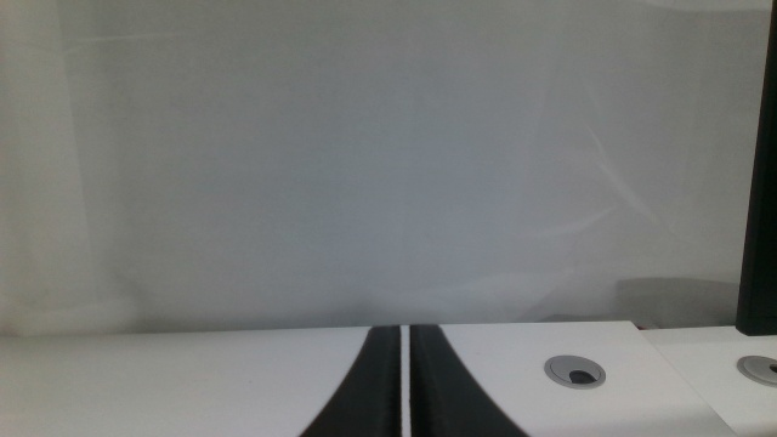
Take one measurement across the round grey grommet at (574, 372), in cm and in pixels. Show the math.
Physical span: about 5.9 cm
Opposite edges: (544, 368), (605, 376)
Span in pixels = sqrt((605 - 544)^2 + (376 - 368)^2) = 62 px
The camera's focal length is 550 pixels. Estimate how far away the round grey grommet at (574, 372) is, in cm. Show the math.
Depth = focal length * physical span / span in pixels = 550 * 5.9 / 62 = 52.3 cm
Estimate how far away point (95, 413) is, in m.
0.485
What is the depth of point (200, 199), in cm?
59.4
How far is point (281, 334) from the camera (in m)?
0.622
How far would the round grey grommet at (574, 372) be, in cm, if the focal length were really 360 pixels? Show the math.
Depth = focal length * physical span / span in pixels = 360 * 5.9 / 62 = 34.3 cm
